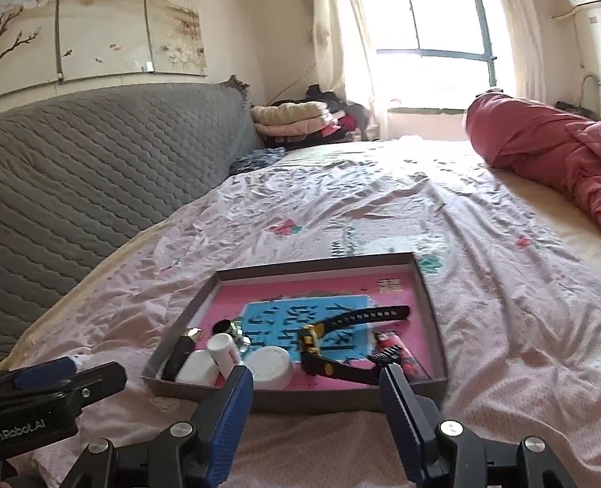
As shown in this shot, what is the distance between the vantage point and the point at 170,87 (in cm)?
114.5

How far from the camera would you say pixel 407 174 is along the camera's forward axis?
837 mm

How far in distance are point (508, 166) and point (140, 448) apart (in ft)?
3.93

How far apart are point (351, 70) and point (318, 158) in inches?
61.44

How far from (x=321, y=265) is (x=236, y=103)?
1.64m

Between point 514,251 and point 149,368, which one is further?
point 514,251

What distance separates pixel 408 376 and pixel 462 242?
312 millimetres

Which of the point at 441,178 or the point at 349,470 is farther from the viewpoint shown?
the point at 441,178

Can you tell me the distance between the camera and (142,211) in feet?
2.95

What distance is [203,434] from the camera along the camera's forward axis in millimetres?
67

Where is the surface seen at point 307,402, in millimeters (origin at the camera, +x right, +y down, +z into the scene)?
(4, 128, 215)

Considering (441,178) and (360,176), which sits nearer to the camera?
(441,178)

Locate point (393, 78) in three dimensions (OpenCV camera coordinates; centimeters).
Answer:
(102.2, -198.6, 295.4)

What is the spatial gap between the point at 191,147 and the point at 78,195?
63.5 cm

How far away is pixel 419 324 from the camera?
292 millimetres

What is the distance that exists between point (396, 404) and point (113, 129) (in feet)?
3.56

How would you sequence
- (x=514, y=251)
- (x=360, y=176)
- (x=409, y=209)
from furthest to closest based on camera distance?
(x=360, y=176) > (x=409, y=209) > (x=514, y=251)

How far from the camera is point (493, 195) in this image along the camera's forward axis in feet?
2.00

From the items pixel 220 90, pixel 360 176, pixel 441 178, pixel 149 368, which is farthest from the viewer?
pixel 220 90

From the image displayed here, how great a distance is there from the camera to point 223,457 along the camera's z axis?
6.6 centimetres

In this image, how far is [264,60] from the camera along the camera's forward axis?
2.56 metres

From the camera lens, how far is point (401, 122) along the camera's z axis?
2.60 metres

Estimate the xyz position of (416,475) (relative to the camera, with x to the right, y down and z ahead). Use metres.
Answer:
(0.030, 0.059, 0.055)
